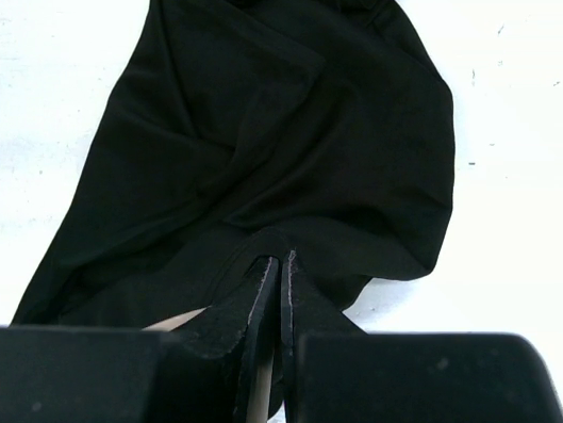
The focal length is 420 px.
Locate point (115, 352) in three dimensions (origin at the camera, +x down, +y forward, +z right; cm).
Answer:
(1.1, 3.4, -1.3)

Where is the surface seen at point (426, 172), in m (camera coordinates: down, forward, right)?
(-0.029, 0.302, 0.107)

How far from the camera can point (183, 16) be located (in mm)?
332

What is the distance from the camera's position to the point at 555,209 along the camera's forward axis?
0.306 m

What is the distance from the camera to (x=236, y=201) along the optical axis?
12.44 inches

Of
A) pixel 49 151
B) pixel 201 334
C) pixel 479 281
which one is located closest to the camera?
pixel 201 334

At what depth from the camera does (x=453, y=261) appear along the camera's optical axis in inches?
12.19

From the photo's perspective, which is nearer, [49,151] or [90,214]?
[90,214]

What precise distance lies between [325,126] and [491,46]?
149 mm

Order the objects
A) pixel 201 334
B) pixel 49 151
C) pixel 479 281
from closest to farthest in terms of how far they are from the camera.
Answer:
pixel 201 334 < pixel 479 281 < pixel 49 151

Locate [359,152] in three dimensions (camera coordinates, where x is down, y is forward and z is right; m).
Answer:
(-0.044, 0.309, 0.058)

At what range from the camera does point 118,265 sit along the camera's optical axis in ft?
1.048

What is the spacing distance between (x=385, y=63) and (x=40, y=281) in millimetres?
306

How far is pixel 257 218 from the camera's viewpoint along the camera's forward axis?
12.17 inches

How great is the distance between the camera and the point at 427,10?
32.9cm

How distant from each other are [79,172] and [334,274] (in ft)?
0.732

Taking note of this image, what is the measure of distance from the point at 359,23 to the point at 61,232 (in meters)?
0.279

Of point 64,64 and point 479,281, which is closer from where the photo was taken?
point 479,281

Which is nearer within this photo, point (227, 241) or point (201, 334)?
point (201, 334)

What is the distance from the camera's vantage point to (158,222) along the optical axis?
0.315 metres

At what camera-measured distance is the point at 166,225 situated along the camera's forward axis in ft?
1.032

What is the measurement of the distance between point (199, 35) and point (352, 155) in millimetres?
154

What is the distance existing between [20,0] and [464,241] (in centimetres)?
41.9
